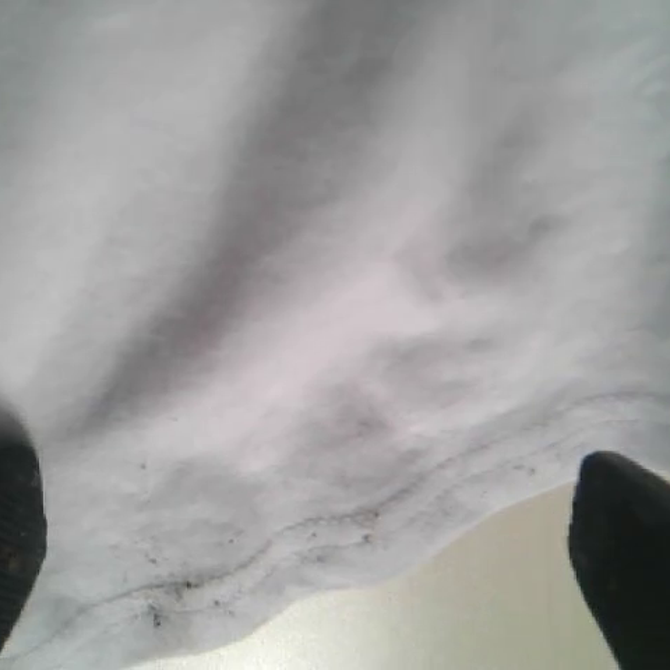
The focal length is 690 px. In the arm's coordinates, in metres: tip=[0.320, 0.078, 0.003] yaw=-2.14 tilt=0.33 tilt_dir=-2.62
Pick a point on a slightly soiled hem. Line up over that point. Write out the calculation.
Slightly soiled hem: pixel (323, 536)
Spot straight below the gripper: (285, 435)
Gap right in the picture ~ 0.008 m
Gap up in the picture ~ -0.028 m
Picture right, in the arm's axes = (cos(yaw), sin(yaw)) = (cos(-2.14), sin(-2.14)) = (-0.539, -0.842)
Picture up, in the arm's axes = (-sin(yaw), cos(yaw)) = (0.842, -0.539)
Move = gap right * picture right + gap up * picture up = 0.008 * (-0.539, -0.842) + (-0.028) * (0.842, -0.539) = (-0.028, 0.008) m
New position = tip + move = (0.320, 0.078) + (-0.028, 0.008) = (0.292, 0.086) m
Distance to move = sqrt((-0.028)**2 + 0.008**2) = 0.029 m
Lined up already (within 0.02 m)? 0.029 >= 0.02, so no
